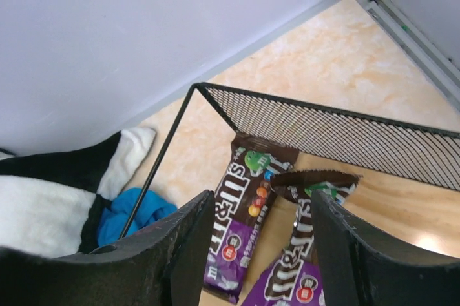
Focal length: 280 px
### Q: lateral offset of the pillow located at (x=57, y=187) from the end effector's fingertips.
left by 29.3 cm

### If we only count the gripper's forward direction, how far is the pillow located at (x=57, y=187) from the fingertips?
13.7 cm

